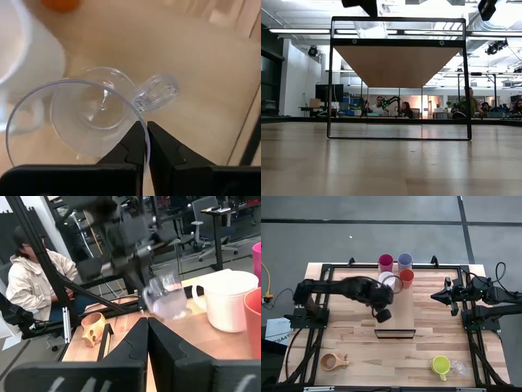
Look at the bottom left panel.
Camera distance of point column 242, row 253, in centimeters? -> Approximately 325.0 cm.
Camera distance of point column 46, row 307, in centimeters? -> Approximately 153.5 cm.
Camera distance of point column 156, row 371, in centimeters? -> Approximately 8.2 cm.
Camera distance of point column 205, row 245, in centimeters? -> Approximately 367.8 cm.
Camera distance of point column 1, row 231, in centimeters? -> Approximately 298.6 cm.
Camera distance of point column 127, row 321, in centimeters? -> Approximately 72.4 cm.
